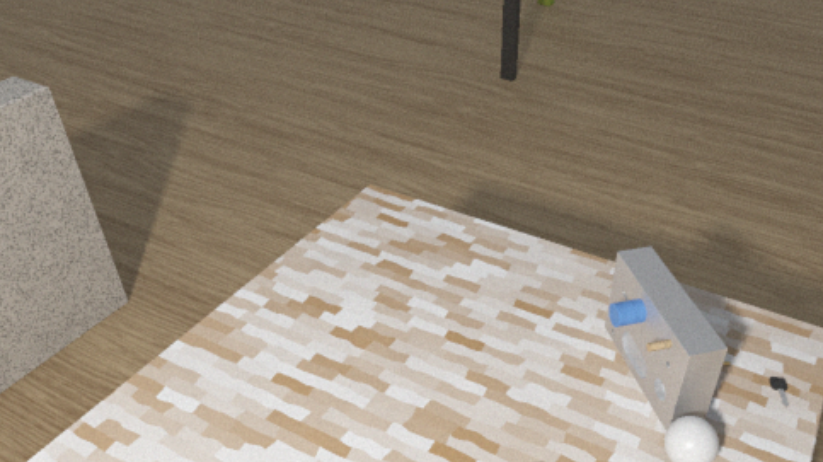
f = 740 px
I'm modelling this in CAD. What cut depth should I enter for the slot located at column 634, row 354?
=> 0.006 meters
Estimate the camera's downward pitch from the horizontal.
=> 35 degrees
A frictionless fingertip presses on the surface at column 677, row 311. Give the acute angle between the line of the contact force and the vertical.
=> 0 degrees
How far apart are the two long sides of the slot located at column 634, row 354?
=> 0.033 meters
